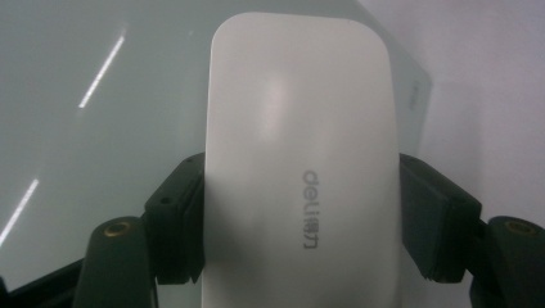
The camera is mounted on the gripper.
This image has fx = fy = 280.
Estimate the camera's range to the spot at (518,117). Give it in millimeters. Maybe 152 millimeters.
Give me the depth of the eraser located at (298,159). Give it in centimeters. The eraser located at (298,159) sits about 8.1 centimeters away.
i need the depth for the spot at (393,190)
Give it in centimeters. It's 8.3 centimeters away.
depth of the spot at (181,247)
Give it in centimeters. The camera is 6.8 centimeters from the spot at (181,247).
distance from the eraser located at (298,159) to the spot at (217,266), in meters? Close to 0.039 meters.
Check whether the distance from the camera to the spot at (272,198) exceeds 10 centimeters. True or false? false
